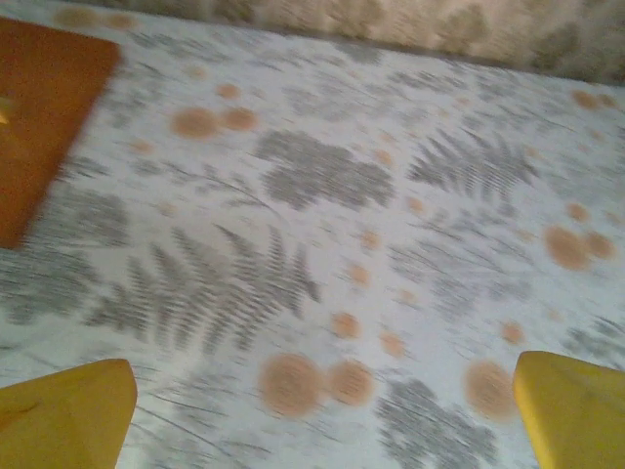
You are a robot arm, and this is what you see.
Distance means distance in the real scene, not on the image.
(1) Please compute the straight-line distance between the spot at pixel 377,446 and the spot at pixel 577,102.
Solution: 19.9 in
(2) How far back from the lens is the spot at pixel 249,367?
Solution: 9.8 in
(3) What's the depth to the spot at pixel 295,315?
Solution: 10.8 in
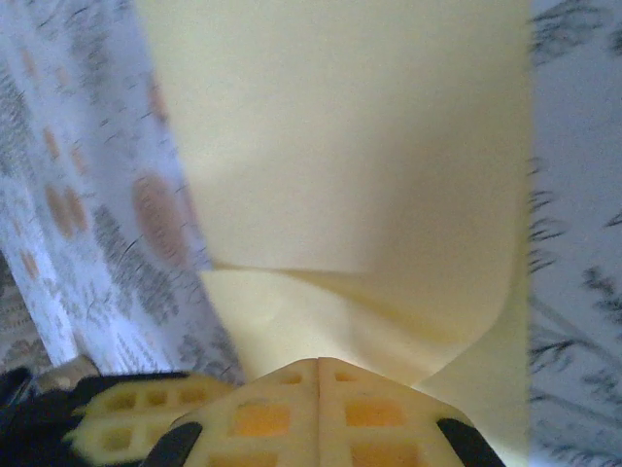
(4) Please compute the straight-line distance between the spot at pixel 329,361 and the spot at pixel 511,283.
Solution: 1.7 in
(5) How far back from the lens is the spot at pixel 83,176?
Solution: 7.9 in
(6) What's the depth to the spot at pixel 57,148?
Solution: 8.4 in
